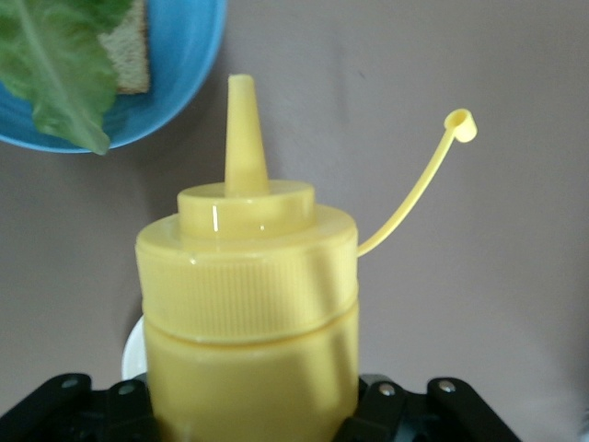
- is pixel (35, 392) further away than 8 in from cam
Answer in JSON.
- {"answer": false}
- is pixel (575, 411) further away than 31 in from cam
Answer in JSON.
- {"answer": false}
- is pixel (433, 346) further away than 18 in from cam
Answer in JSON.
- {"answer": false}
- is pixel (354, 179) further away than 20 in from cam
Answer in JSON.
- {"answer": false}
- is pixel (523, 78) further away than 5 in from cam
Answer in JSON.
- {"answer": true}
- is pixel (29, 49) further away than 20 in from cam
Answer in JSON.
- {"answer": false}
